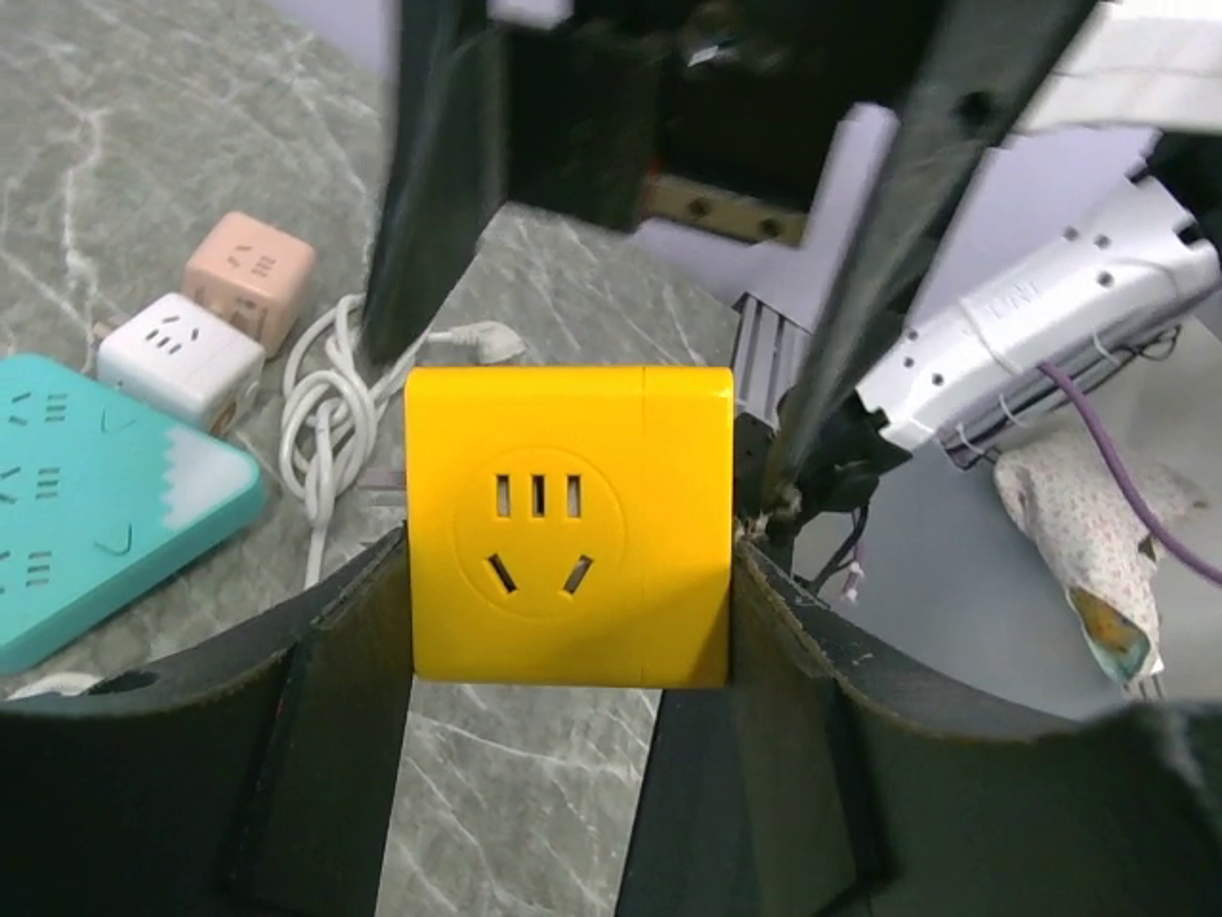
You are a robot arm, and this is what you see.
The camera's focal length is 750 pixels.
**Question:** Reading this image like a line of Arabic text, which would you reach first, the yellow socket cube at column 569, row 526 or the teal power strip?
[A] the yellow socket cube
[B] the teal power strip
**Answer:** A

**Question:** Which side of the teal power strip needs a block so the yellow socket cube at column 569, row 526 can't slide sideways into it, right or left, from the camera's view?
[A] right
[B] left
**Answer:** A

